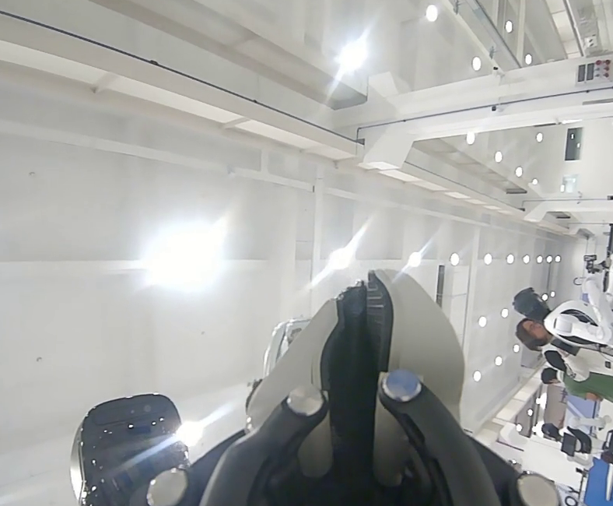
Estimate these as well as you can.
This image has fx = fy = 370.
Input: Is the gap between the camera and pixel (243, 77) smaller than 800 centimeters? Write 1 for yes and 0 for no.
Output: 1
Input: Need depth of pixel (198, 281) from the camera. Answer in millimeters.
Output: Estimated at 3621 millimeters.
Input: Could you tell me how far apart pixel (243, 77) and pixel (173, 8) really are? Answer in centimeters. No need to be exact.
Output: roughly 83 centimeters
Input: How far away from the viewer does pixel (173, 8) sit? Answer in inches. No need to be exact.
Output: Roughly 133 inches from the viewpoint.
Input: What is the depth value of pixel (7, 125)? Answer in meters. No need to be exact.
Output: The depth is 2.72 meters.
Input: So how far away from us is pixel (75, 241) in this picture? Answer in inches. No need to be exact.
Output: It's about 118 inches away.
